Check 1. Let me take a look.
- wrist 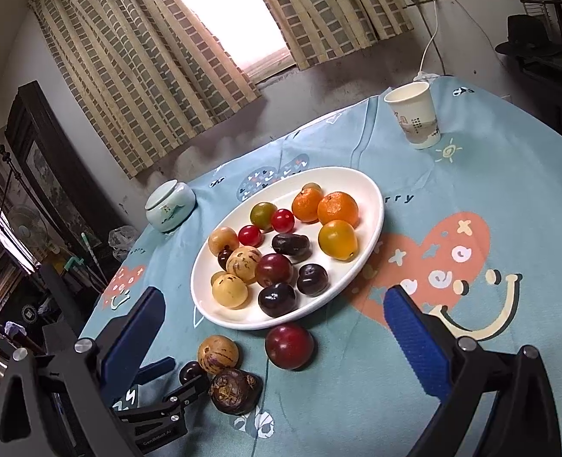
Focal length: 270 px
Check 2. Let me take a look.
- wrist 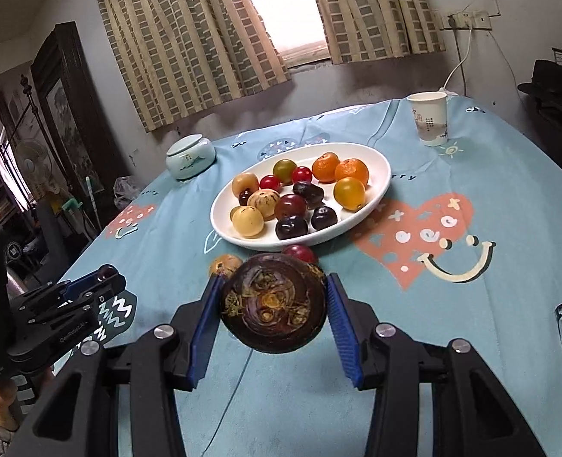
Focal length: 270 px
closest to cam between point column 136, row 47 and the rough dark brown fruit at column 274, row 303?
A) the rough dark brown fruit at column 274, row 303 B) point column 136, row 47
A
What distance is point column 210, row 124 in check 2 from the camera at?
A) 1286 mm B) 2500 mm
A
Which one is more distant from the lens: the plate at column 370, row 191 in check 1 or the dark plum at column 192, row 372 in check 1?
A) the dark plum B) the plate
B
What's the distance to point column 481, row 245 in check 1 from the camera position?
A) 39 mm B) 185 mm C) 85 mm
B
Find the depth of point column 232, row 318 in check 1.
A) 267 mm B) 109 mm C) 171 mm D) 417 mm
A
